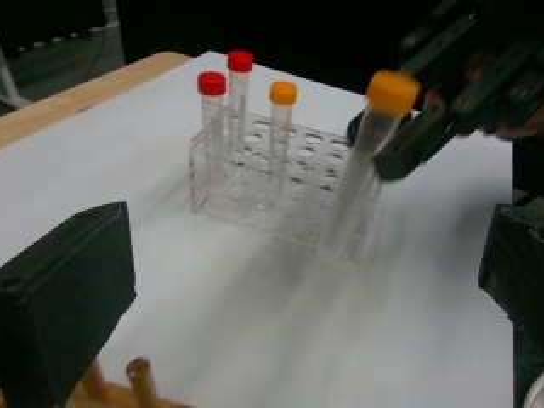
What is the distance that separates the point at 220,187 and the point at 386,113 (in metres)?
0.186

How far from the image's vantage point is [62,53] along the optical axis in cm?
210.3

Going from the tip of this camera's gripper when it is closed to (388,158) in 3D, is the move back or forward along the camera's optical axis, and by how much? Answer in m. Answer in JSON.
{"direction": "forward", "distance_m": 0.058}

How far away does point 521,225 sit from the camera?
3.02 inches

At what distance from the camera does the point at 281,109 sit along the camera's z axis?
11.11 inches

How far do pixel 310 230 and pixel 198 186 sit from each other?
0.341 ft

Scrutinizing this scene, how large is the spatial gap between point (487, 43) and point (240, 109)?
0.640 feet

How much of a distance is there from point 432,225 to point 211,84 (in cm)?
24.5

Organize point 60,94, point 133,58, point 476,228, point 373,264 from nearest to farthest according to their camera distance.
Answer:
point 373,264
point 476,228
point 60,94
point 133,58

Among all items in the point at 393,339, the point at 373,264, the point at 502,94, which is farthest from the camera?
the point at 373,264

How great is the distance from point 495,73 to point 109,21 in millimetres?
2893

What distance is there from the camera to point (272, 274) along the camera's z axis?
29.6 centimetres

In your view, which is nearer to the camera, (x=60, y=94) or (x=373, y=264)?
(x=373, y=264)

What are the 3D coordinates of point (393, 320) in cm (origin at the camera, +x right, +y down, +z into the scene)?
(9.0, 8.7, 27.3)

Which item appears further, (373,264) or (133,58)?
(133,58)

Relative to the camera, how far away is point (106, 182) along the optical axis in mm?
361

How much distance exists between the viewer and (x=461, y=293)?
0.298 m

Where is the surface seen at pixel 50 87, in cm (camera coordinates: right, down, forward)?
(-108.4, -56.9, 179.3)

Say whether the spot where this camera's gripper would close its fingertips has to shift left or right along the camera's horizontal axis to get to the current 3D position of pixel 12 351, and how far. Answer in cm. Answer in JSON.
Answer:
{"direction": "left", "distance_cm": 4.9}

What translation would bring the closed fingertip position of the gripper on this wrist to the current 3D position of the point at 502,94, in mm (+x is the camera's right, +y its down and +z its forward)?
(96, -58, 55)

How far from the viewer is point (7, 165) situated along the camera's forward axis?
365mm

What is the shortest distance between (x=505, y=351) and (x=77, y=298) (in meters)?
0.295

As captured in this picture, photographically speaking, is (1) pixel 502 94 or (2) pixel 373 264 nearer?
(1) pixel 502 94

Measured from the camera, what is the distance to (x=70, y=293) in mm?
64

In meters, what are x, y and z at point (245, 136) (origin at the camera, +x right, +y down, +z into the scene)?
(-0.023, -0.058, 0.321)

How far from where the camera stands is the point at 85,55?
2.124m

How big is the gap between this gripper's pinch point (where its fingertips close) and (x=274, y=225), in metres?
0.209
